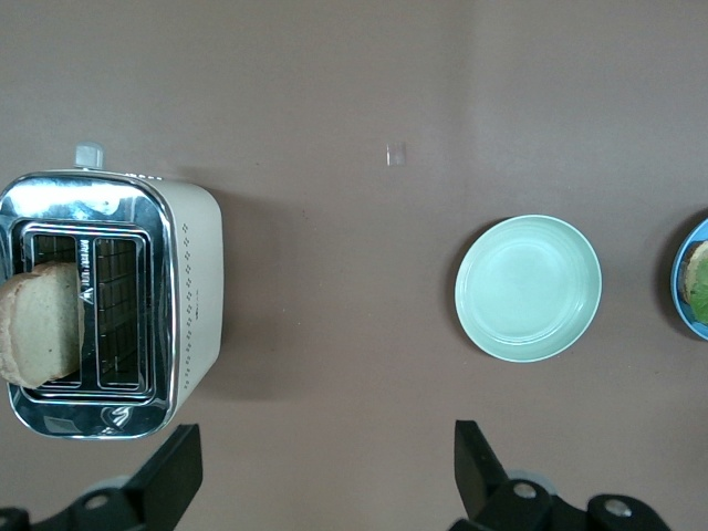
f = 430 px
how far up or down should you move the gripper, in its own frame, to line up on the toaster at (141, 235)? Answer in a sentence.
For the arm to point straight at the toaster at (141, 235), its up/down shift in gripper coordinates is 74 millimetres up.
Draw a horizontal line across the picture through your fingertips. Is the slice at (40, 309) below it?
No.
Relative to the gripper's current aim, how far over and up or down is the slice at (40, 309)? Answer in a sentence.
The alignment correction needed for the slice at (40, 309) in the gripper's own frame is 257 millimetres to the left and 12 millimetres up.
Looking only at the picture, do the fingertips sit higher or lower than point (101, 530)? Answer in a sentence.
In the picture, the fingertips appear higher than point (101, 530).
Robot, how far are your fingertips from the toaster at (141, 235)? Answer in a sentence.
Right now, the toaster at (141, 235) is 285 millimetres from the gripper tips.
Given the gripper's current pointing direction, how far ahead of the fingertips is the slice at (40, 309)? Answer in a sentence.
For the fingertips to be even with the slice at (40, 309), the arm must advance 195 millimetres.
